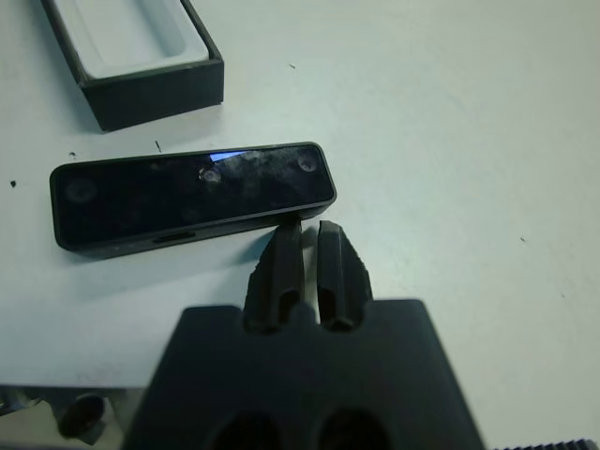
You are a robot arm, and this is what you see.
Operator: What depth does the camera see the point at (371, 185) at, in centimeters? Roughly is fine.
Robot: 13 cm
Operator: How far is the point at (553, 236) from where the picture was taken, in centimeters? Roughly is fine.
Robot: 16 cm
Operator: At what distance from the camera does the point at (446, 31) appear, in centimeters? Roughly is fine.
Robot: 19 cm
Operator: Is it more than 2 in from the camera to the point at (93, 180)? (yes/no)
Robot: Yes
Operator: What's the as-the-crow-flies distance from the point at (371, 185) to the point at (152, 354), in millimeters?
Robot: 113 mm
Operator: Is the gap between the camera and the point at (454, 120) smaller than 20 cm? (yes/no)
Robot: Yes
